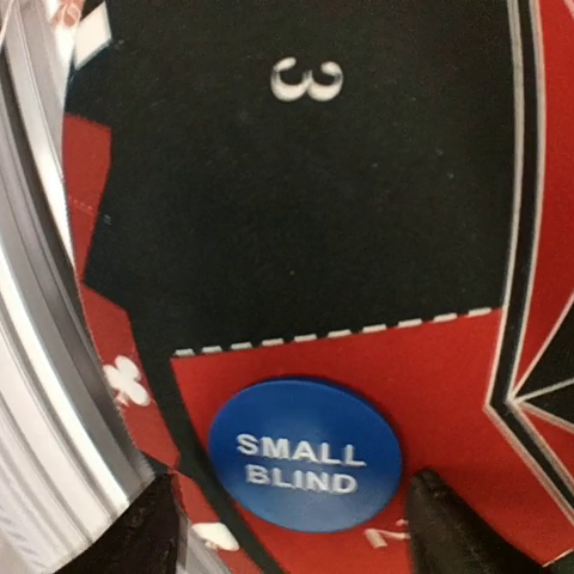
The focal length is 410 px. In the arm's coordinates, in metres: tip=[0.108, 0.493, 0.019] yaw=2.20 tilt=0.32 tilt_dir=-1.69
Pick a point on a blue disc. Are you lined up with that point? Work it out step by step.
Blue disc: pixel (304, 453)
Spot straight below the gripper: (296, 488)
Gap right in the picture ≈ 0.002 m
Gap up in the picture ≈ 0.012 m
Picture right, in the arm's axes = (cos(yaw), sin(yaw)) = (cos(2.20), sin(2.20)) = (-0.589, 0.808)
Picture up, in the arm's axes = (-sin(yaw), cos(yaw)) = (-0.808, -0.589)
Move = gap right · picture right + gap up · picture up = 0.002 · (-0.589, 0.808) + 0.012 · (-0.808, -0.589) = (-0.011, -0.005) m
Target = tip + move = (0.108, 0.493) + (-0.011, -0.005) = (0.097, 0.488) m
Length of the move = √((-0.011)² + (-0.005)²) = 0.012 m
Lined up (within 0.02 m)? 0.012 < 0.02, so yes
